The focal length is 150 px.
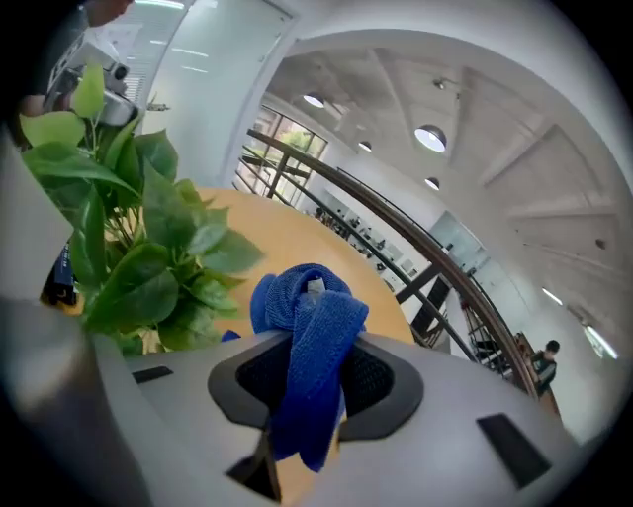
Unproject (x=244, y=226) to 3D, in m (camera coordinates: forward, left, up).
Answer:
(0.458, 0.238, 0.095)

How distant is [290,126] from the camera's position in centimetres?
452.6

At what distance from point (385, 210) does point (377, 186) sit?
6.16m

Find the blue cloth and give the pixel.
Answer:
(308, 311)

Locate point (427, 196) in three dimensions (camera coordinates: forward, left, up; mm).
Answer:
(4747, -4189, 2236)

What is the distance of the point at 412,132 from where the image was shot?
3603mm

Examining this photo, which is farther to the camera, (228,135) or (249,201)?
(228,135)

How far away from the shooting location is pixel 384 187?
5.66 m

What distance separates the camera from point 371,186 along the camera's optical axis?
19.602 feet

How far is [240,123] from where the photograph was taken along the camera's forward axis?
3.901 feet

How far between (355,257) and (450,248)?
20.330 ft

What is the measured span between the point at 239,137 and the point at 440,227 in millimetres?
6696

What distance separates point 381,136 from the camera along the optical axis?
15.530ft

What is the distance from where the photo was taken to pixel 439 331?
340.0 cm

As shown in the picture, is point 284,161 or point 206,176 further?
point 206,176

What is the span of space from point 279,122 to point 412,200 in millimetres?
5794

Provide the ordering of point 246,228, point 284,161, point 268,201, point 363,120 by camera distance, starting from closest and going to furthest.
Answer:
point 246,228 < point 268,201 < point 284,161 < point 363,120

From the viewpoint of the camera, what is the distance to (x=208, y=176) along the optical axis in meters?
1.42
